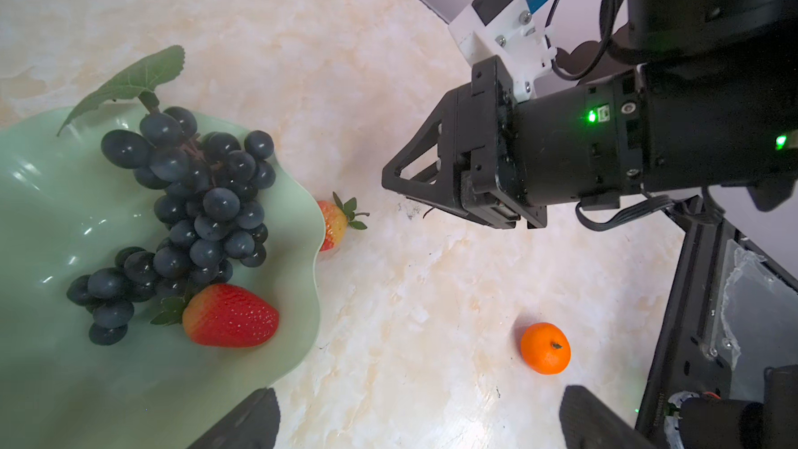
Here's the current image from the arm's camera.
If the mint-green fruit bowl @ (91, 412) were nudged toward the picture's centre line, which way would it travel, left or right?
right
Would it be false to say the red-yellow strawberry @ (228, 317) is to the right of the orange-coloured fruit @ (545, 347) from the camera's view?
yes
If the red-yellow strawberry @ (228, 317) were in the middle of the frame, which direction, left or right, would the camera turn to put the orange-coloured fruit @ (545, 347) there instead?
right
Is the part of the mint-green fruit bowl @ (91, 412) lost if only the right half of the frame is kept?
yes
